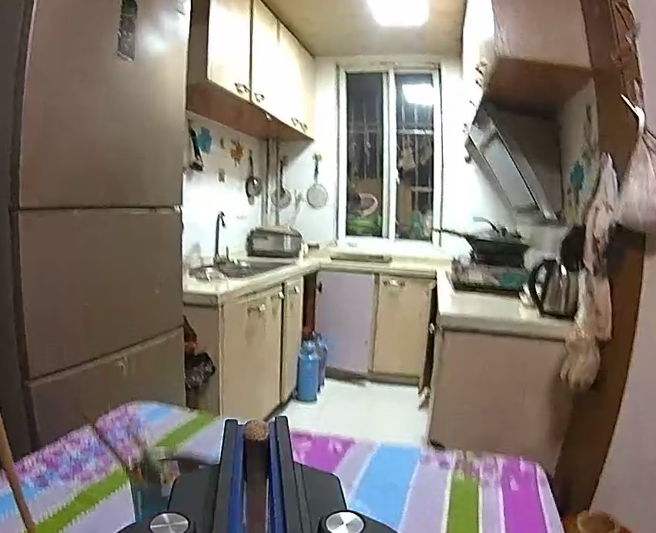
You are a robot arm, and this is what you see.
the spot at pixel x=446, y=203 distance to camera (metres): 3.41
3D distance between the spot at pixel x=446, y=203 and the spot at pixel x=301, y=347 (metres): 1.53
3D dist the spot at pixel x=48, y=349 to the spot at pixel x=374, y=92 (metres): 3.16
foreground pick, the spot at pixel x=75, y=179 vs the spot at pixel x=384, y=417: spot at pixel x=75, y=179
more distant of the spot at pixel x=416, y=419 / the spot at pixel x=374, y=92: spot at pixel x=374, y=92
point-to-point distance the spot at pixel x=384, y=417–the spot at pixel x=75, y=179 (metres): 2.16
measured depth of the spot at pixel x=48, y=349 (metres): 0.84
